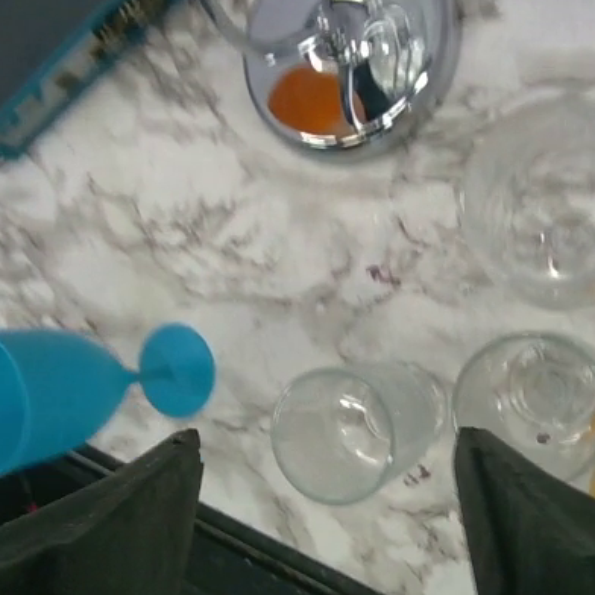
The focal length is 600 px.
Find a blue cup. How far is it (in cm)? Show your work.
Position in the image: (50, 393)
Endpoints: (28, 330), (28, 465)
Apparent span = 465 − 330 = 135 px
Real span ≈ 7.4 cm
Distance from the camera = focal length × real span ÷ apparent span = 600 × 7.4 ÷ 135 = 32.9 cm
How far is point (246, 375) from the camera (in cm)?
44.2
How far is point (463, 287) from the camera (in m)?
0.37
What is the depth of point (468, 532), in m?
0.13
